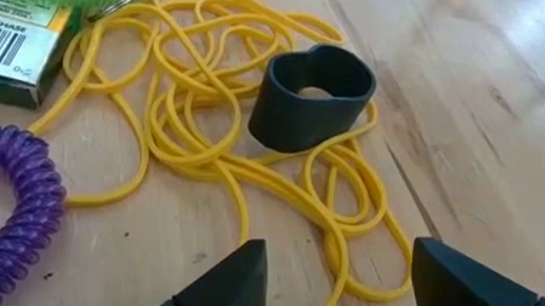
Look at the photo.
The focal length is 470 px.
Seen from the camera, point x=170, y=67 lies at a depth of 16 cm.
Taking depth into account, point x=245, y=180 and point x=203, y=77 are 4 cm apart.
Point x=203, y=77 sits 16 cm from the camera.
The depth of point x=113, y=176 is 13 cm.
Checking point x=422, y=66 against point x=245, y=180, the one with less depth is point x=245, y=180.
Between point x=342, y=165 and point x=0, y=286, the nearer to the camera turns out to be point x=0, y=286.
